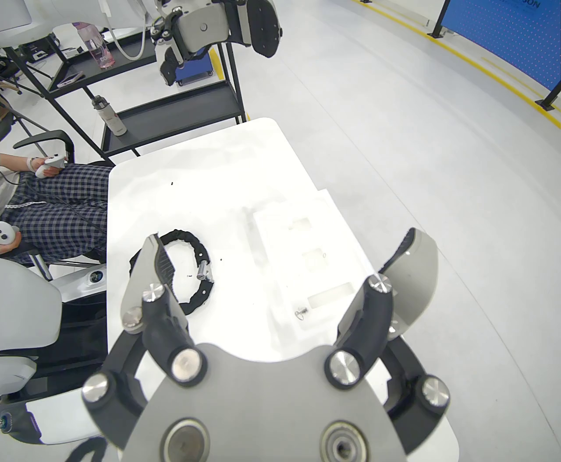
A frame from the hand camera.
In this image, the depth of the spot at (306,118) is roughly 1702 mm.
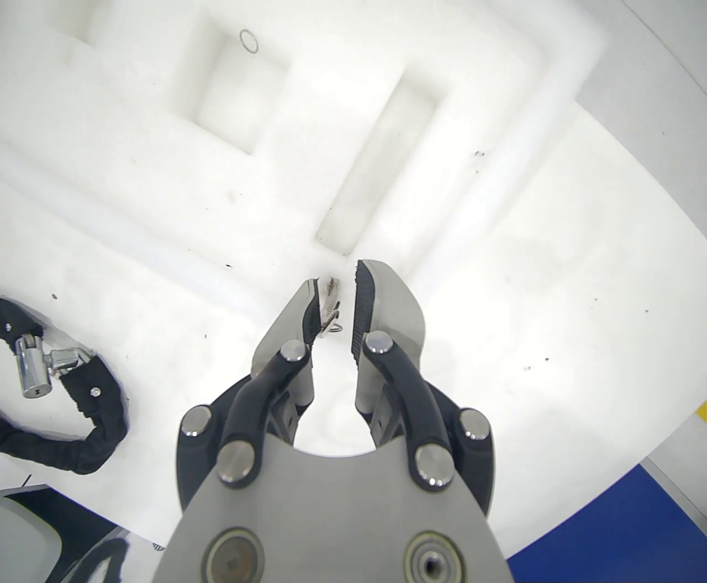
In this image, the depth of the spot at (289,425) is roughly 79 mm.
